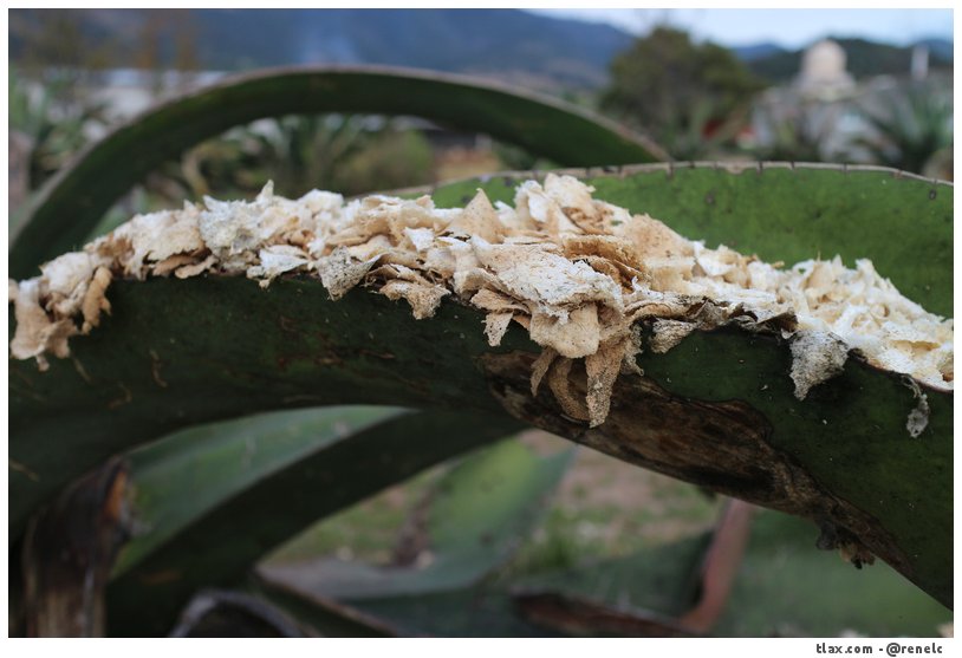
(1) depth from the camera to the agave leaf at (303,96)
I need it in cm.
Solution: 171.2cm.
